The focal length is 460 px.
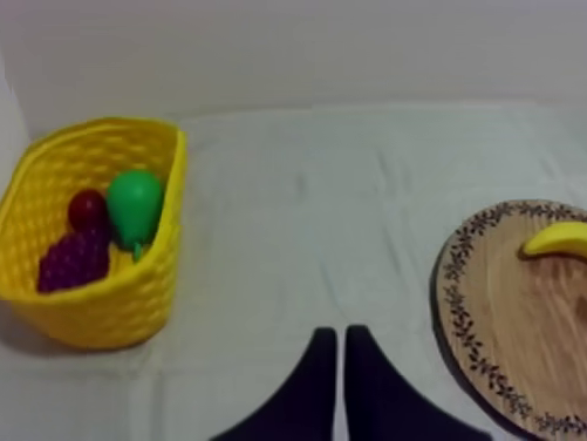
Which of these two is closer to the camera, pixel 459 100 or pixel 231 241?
pixel 231 241

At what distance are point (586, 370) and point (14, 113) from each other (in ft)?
2.721

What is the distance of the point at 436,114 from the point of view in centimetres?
63.4

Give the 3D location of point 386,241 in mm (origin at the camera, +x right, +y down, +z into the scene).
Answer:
(98, 22, 477)

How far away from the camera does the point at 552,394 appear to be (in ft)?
1.090

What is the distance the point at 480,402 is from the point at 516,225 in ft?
0.718

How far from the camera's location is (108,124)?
0.472 meters

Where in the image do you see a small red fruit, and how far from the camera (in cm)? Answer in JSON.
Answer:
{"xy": [89, 209], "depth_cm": 46.4}

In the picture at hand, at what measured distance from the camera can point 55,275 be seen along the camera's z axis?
1.316 feet

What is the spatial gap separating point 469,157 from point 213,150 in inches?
13.50

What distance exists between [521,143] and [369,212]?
0.268 meters

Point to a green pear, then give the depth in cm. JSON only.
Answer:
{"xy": [134, 205], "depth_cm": 45.0}

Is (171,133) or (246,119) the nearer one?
(171,133)

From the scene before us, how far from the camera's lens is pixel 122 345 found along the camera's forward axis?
1.302ft

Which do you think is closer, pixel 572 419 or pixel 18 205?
pixel 572 419

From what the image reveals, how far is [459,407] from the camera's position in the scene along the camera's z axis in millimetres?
344

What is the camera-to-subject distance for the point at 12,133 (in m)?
0.604

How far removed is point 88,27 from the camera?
550mm

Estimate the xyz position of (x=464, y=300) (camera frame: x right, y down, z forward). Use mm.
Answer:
(163, 77, 408)
